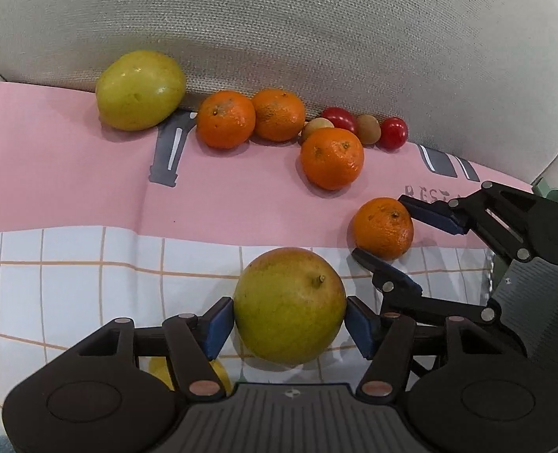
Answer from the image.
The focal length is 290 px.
What's the range from the camera to point (364, 343)? Spell it out.
ten centimetres

By what amount is point (458, 311) deeper than point (246, 448)? Spell it out.
eight centimetres

How far does point (221, 79) lie from the point of view of this shot? Spell it out.
twenty-one centimetres

When you look at this picture and think about how far things are from the camera, which would you say is nearer, point (151, 246) or point (372, 46)?
point (151, 246)

Quick one: depth of point (501, 43)? Spell it out.
eighteen centimetres

Point (151, 246) from point (458, 311), distance? Spell it out.
seventeen centimetres

